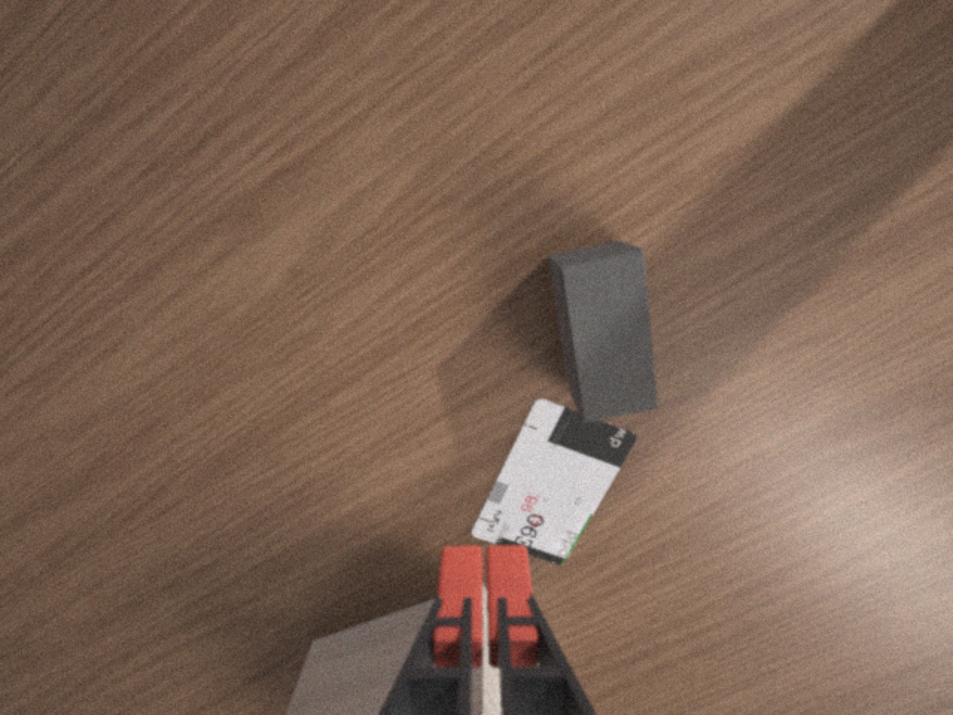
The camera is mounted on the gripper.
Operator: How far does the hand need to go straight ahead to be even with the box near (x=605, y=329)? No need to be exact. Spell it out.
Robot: eight centimetres
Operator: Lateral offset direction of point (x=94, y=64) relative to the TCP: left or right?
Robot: left
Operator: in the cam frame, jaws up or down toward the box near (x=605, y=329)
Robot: up
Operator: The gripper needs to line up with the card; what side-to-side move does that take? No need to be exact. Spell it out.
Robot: four centimetres right
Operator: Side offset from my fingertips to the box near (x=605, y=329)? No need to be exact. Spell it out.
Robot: five centimetres right
